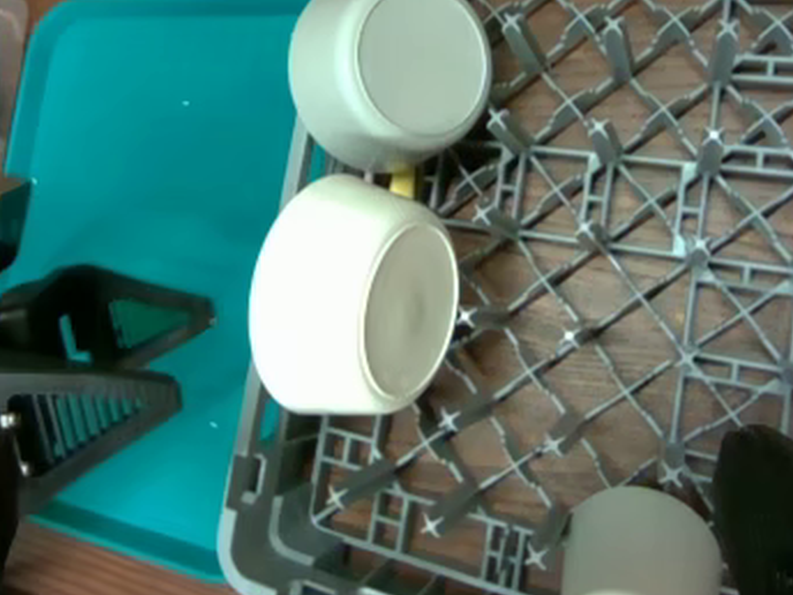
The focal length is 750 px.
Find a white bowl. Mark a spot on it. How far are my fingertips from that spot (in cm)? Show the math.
Where the fingertips would meet: pixel (363, 462), depth: about 9.5 cm
White bowl: pixel (353, 298), depth: about 34.1 cm
Ahead = object depth - fingertip depth = 34.1 - 9.5 = 24.6 cm
Right of the fingertips: about -0.5 cm
Down from the fingertips: about 1.6 cm
Distance = sqrt(ahead^2 + right^2 + down^2) = sqrt(24.6^2 + (-0.5)^2 + 1.6^2) = 24.7 cm
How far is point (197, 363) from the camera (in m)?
0.53
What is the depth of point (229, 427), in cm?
51.4
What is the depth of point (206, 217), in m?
0.56
